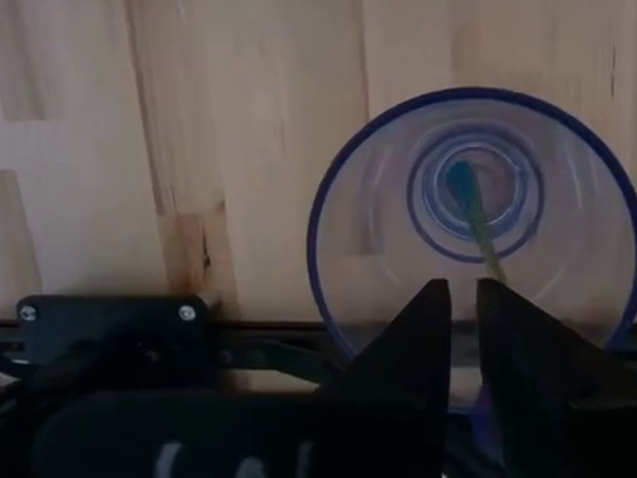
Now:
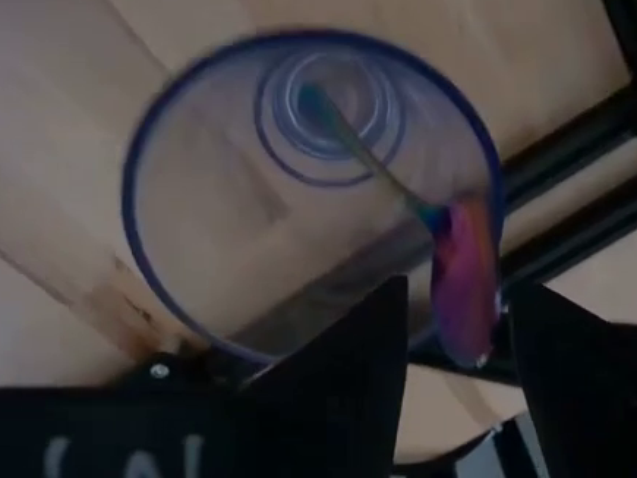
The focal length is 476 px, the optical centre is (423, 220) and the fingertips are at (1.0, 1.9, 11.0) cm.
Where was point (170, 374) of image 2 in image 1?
[194, 321]
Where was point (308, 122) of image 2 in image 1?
[448, 192]
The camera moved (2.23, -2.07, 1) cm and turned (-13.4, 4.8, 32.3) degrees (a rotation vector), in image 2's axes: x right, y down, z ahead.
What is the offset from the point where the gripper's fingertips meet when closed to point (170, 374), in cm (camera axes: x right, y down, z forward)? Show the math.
Match in image 1: (194, 321)
Lens distortion: small
Without the rotation = (194, 321) rotated by (13.4, -4.8, -32.3) degrees = (218, 331)
Disparity in x = 218 - 170 = 48 px
Pixels from centre = 218 - 423 = -205 px
Depth = (focal length * move right - pixels from centre * move ahead) / disparity = (476 * 2.23 - (-205) * 1) / 48 = (1061.48 - (-205)) / 48 = 1266.48 / 48 = 26.4 cm
Right of the camera ~ -14.2 cm
Down from the camera ~ 8.7 cm
Offset = (right, down, depth) - fingertips = (-14.2, 8.7, 26.4) - (1.0, 1.9, 11.0) = (-15.2, 6.8, 15.4) cm
Would the fingertips close on that exact spot? no
